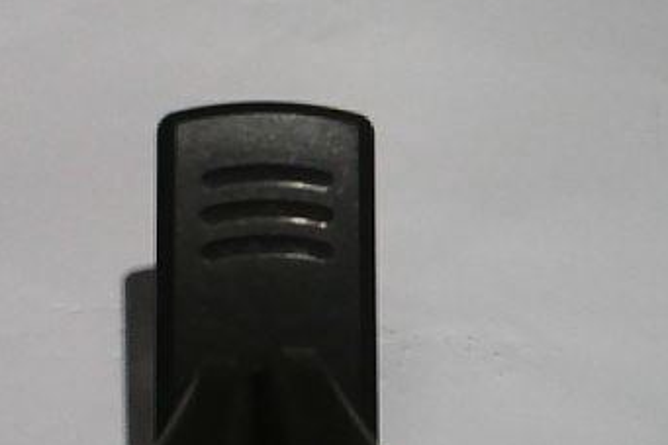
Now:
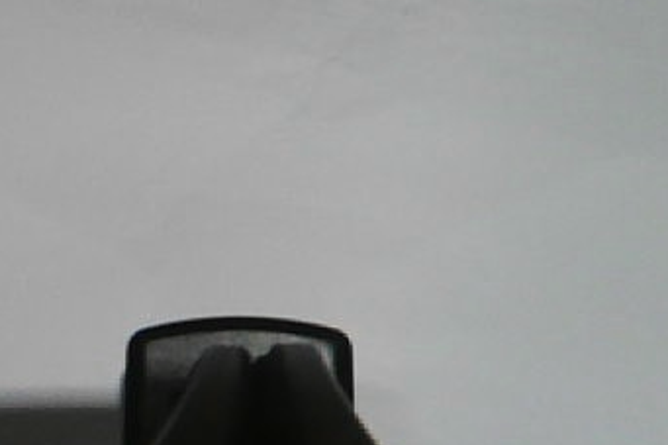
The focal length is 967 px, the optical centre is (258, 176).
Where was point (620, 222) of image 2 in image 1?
[562, 118]
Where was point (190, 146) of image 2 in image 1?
[198, 58]
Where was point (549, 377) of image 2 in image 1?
[506, 239]
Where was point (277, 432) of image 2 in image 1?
on the gripper
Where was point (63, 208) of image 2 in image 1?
[88, 108]
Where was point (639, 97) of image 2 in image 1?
[576, 21]
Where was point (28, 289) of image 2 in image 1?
[58, 172]
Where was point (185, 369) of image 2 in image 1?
[215, 148]
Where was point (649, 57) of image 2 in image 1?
out of view
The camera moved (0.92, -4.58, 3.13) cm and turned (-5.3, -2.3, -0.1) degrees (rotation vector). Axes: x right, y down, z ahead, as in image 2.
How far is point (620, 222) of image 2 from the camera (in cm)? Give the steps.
Same point in image 1: (562, 118)
Lens distortion: small
With the camera's turn undone = (562, 118) rotated by (5.3, 2.3, 0.1) degrees = (609, 27)
Shift in y = 27 - 222 = -195 px
Pixels from centre = 27 - 176 = -149 px
Depth = (focal length * move down - pixels from centre * move ahead) / shift = (967 * (-4.58) - (-149) * 3.13) / (-195) = (-4428.86 - (-466.37)) / (-195) = -3962.49 / (-195) = 20.3 cm
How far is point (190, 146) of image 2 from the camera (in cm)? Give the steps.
Same point in image 1: (198, 58)
Lens distortion: small
With the camera's turn undone = (198, 58) rotated by (5.3, 2.3, 0.1) degrees = (237, -34)
Shift in y = -34 - 146 = -180 px
Pixels from centre = -34 - 176 = -210 px
Depth = (focal length * move down - pixels from centre * move ahead) / shift = (967 * (-4.58) - (-210) * 3.13) / (-180) = (-4428.86 - (-657.3)) / (-180) = -3771.56 / (-180) = 21.0 cm
